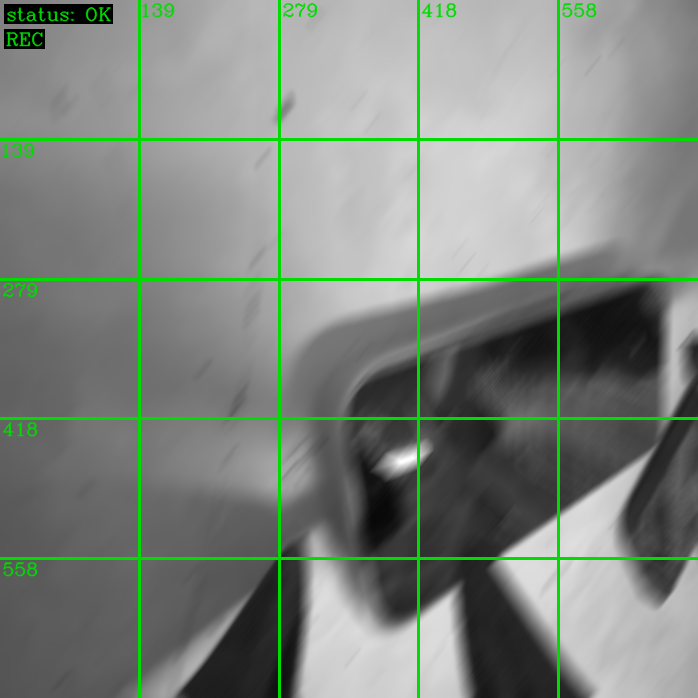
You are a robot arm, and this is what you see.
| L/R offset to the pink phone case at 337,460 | Left by 1 cm. |
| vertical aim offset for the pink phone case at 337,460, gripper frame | Up by 2 cm. |
